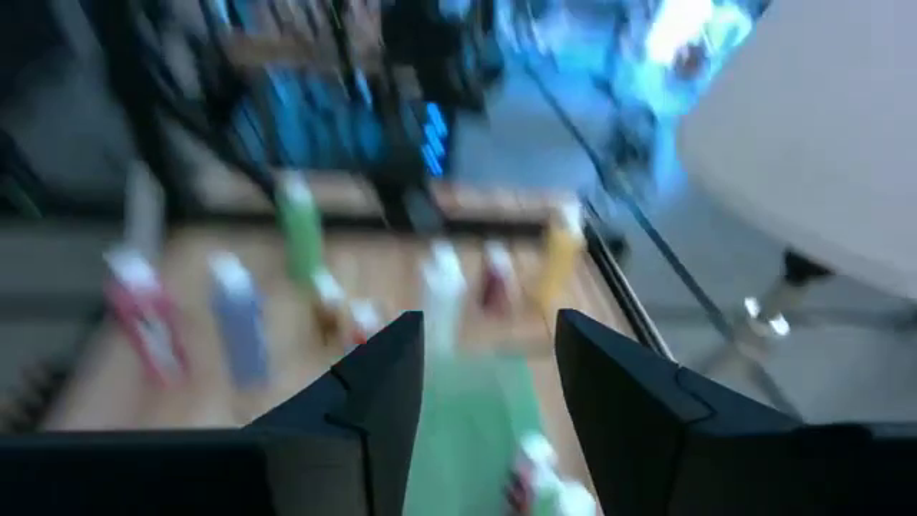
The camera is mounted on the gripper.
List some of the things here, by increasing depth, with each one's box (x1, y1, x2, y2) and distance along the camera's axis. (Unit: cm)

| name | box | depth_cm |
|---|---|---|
| red and white bottle | [504, 433, 562, 516] | 40.3 |
| pink bottle | [105, 249, 188, 387] | 45.6 |
| blue-purple bottle | [211, 252, 269, 390] | 46.7 |
| red and white bottle | [347, 300, 383, 353] | 53.1 |
| white bottle | [421, 241, 467, 358] | 53.9 |
| brown bottle | [312, 269, 347, 344] | 56.1 |
| green mat | [404, 355, 542, 516] | 56.1 |
| green bottle | [278, 172, 324, 284] | 61.6 |
| yellow bottle | [536, 204, 585, 311] | 65.3 |
| red and white bottle | [480, 241, 513, 317] | 66.2 |

